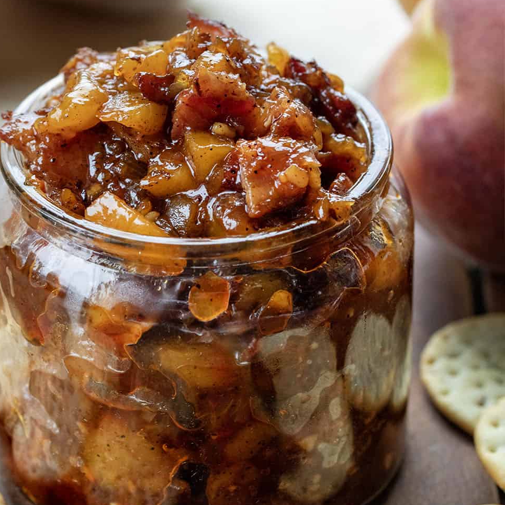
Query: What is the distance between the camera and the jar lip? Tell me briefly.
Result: Somewhere near 321 mm.
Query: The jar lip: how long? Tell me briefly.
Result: Around 79 mm, longest side.
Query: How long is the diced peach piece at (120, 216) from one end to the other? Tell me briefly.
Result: About 17 mm, I think.
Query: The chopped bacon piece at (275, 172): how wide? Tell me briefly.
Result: I'd estimate 16 mm.
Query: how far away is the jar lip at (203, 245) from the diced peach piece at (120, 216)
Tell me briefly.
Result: Looks like 20 mm.
